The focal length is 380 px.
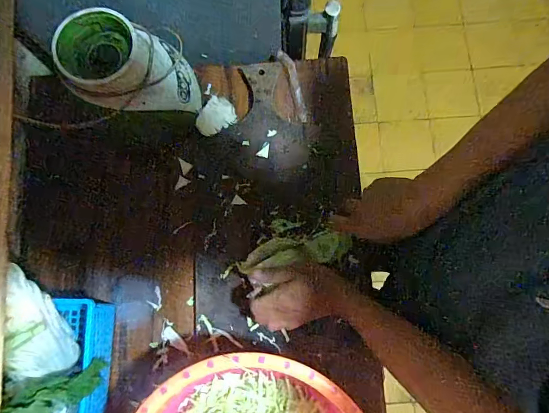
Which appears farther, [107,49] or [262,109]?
[262,109]

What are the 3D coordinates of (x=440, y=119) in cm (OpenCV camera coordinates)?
(61.0, -31.9, 138.9)

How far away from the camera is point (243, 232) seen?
0.619 meters

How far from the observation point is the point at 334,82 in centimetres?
68.1

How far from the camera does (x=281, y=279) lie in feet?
1.673

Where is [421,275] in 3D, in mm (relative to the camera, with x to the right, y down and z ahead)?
(170, 80, 436)

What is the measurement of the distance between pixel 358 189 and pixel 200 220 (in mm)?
263

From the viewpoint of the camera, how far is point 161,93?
0.561m

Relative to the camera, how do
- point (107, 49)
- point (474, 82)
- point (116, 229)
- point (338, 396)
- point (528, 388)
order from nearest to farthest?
point (528, 388), point (338, 396), point (107, 49), point (116, 229), point (474, 82)

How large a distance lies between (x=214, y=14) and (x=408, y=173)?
94.0cm

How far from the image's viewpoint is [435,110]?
4.804 ft

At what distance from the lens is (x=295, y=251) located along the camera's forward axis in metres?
0.528

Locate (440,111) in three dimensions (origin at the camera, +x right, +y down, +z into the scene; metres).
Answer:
(0.640, -0.367, 1.453)

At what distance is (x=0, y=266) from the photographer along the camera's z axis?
0.190 m

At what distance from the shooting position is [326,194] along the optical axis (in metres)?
0.620

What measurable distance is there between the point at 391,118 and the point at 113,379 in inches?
47.99

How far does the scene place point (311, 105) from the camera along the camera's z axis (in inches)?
26.30

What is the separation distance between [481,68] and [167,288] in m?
1.342

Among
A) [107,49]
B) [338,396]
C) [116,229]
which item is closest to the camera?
[338,396]

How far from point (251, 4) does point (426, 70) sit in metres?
1.015

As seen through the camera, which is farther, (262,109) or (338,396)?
(262,109)

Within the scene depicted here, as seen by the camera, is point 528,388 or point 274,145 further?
point 274,145

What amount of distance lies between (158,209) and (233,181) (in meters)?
0.132
